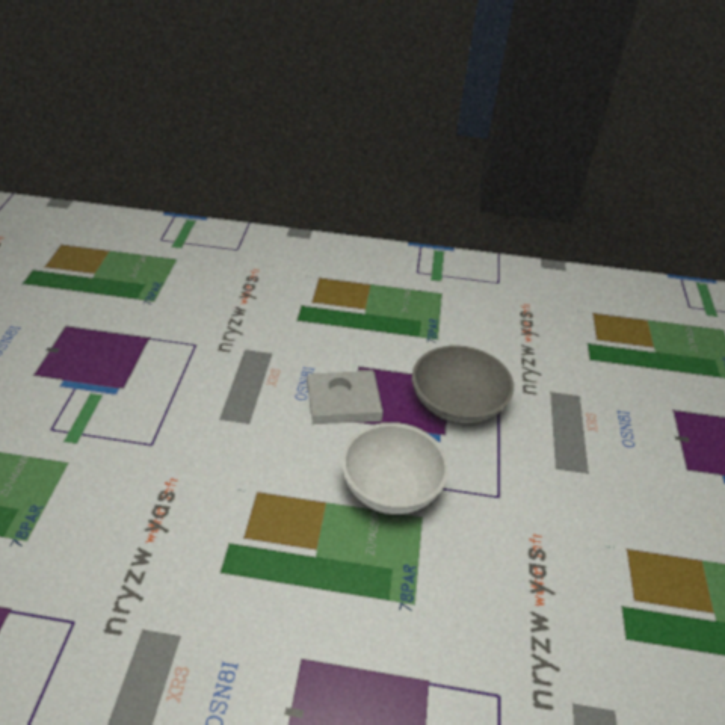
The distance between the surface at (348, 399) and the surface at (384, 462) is 7.2 centimeters.
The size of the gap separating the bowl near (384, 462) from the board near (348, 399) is 3.5 centimeters.
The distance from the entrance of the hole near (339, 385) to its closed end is 1.1 centimeters.
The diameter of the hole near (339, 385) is 2.1 centimeters.
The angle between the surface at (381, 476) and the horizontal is 0°.
